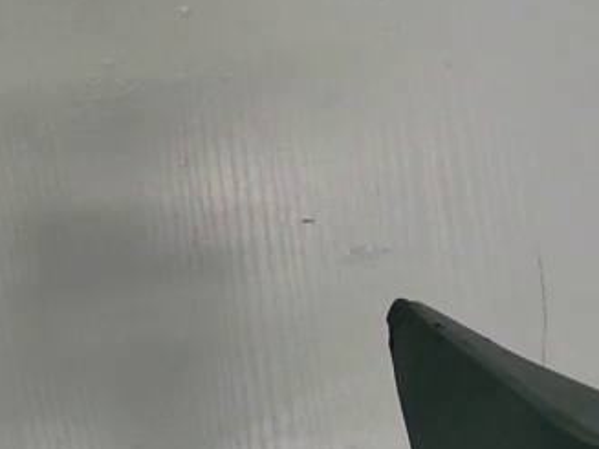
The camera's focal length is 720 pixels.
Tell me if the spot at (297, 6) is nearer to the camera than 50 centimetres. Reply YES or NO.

YES.

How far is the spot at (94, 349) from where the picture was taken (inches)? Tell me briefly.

The spot at (94, 349) sits 9.3 inches from the camera.

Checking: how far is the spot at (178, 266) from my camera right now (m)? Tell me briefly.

Looking through the camera, the spot at (178, 266) is about 0.242 metres away.

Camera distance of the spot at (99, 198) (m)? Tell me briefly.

From the viewpoint of this photo, the spot at (99, 198) is 0.235 metres away.

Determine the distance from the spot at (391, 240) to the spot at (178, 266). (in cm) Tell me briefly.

distance from the spot at (391, 240) to the spot at (178, 266) is roughly 7.6 centimetres

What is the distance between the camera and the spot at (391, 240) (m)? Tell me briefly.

The spot at (391, 240) is at a depth of 0.261 metres.

